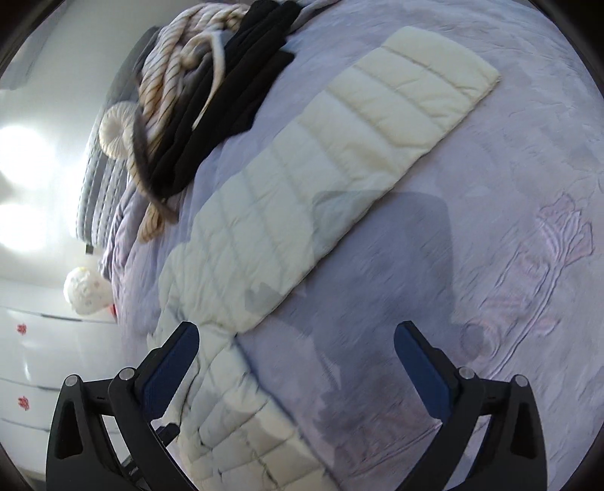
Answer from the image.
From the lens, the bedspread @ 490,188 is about 4.0 inches away.
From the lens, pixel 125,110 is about 31.9 inches away.
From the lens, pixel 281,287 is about 7.3 inches away.
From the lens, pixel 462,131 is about 4.4 inches away.
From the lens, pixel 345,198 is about 6.3 inches away.
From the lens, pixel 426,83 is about 4.9 inches away.
